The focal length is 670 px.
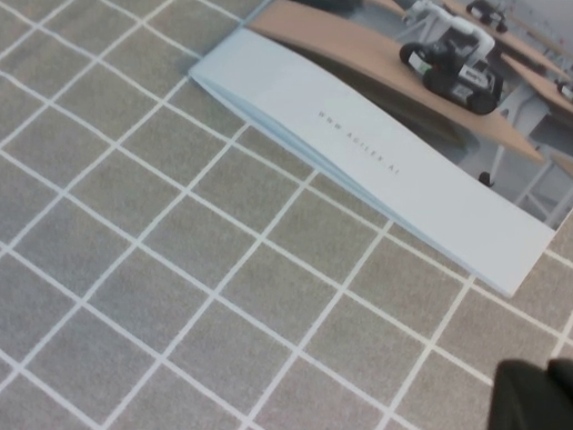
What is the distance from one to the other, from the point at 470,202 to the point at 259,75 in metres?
0.134

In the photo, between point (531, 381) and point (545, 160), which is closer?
point (531, 381)

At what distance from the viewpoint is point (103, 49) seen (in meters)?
0.389

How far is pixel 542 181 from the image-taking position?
36.0 centimetres

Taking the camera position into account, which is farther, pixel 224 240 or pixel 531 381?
pixel 224 240

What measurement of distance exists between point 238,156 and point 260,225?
0.043m

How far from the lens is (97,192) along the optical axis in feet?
1.129

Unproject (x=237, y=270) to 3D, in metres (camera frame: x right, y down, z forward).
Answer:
(-0.024, 0.027, 0.328)

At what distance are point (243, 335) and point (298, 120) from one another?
0.122 metres

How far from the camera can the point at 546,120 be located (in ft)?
1.243

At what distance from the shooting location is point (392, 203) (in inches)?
13.58

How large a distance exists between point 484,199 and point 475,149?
3.0 cm

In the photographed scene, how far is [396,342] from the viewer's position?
31.5cm

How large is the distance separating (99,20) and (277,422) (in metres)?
0.254

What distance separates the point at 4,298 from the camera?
31.5cm

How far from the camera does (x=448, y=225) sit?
0.343 metres

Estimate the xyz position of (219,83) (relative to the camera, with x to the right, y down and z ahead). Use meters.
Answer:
(-0.037, -0.073, 0.375)

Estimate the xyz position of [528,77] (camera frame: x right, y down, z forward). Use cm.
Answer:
(13.7, -7.8, 39.1)

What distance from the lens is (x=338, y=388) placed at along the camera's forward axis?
0.303 m

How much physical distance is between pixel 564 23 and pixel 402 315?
0.218 m

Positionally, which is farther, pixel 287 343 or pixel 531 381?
pixel 287 343
